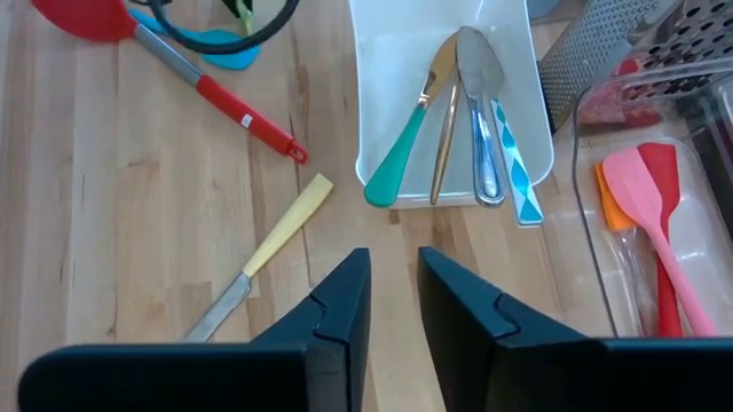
### How far away does point [166, 95] sit from the point where this was shot?
37.4 centimetres

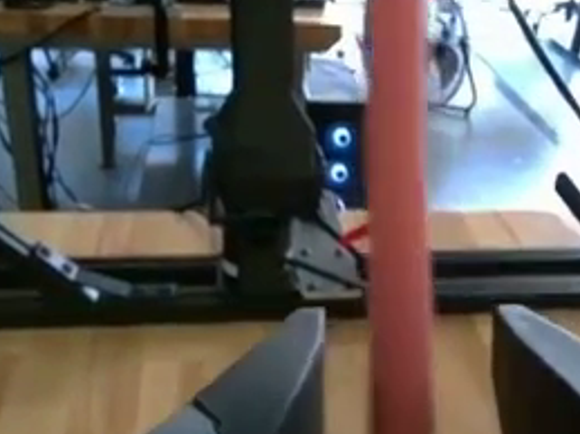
### How far away does point [213, 274] sit from the point where this was shot?
61.3 centimetres

